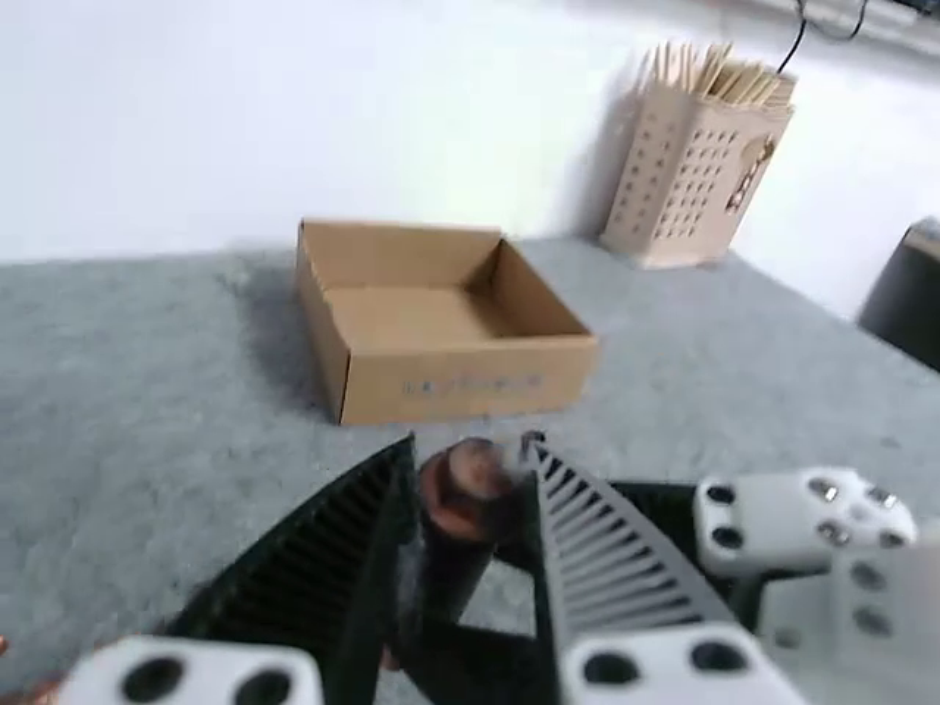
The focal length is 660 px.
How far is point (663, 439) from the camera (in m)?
0.41
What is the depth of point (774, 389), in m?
0.49
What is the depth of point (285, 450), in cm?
32.8
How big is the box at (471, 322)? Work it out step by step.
Real size: about 16.9 cm
Edges: (309, 322), (580, 322)
Size in the image = 580 - 309 = 271 px
